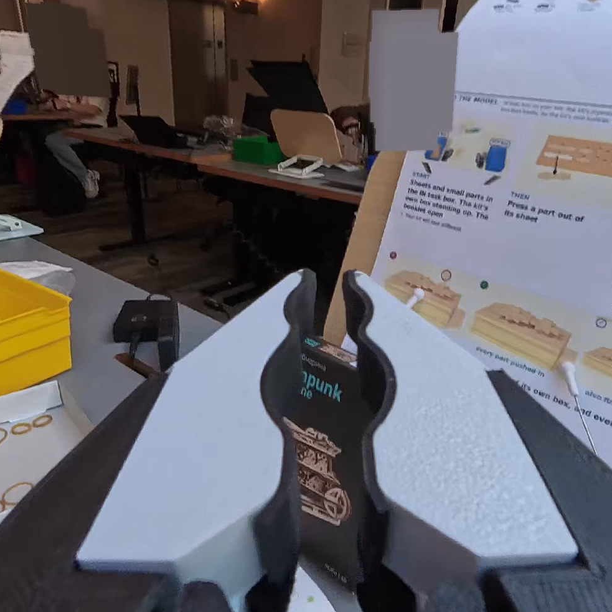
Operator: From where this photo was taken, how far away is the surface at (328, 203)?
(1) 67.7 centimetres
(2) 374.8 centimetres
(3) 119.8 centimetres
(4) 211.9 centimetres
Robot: (4) 211.9 centimetres
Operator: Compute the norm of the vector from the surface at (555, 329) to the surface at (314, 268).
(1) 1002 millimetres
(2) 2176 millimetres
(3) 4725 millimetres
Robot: (2) 2176 millimetres
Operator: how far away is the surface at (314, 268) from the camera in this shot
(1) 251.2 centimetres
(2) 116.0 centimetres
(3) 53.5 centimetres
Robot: (1) 251.2 centimetres
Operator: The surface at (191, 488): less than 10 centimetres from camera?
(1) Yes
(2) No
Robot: (1) Yes
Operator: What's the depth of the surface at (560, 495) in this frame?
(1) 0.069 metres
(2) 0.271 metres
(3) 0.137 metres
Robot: (1) 0.069 metres
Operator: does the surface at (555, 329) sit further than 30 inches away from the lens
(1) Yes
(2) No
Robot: (2) No
